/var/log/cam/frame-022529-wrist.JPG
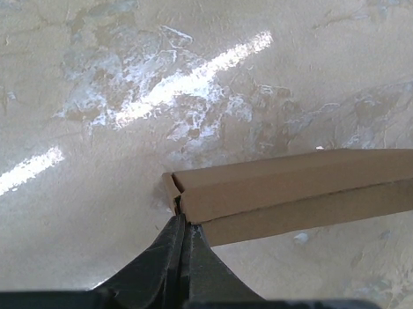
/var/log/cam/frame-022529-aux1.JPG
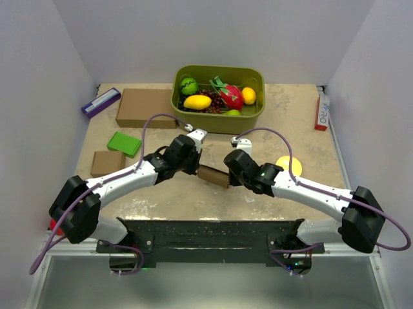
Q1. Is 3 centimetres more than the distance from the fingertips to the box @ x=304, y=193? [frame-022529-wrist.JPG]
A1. No.

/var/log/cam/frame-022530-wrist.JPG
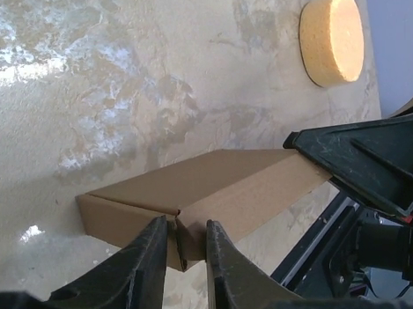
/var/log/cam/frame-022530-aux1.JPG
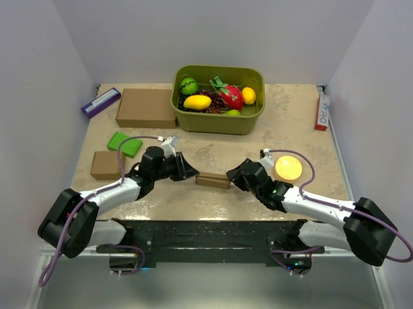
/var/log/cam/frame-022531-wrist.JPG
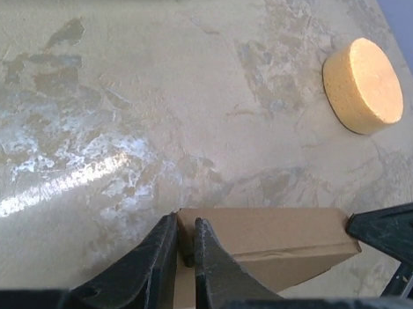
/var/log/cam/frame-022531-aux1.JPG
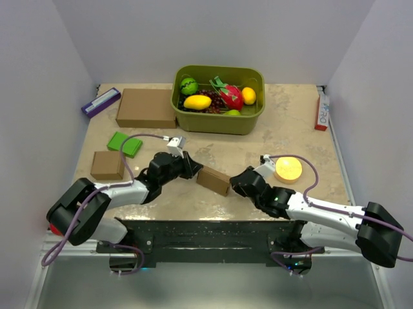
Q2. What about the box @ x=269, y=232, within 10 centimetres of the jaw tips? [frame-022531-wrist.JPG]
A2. Yes.

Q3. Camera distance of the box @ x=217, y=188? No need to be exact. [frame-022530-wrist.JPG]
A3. 17 centimetres.

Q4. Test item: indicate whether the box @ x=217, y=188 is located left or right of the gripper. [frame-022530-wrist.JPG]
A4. Right.

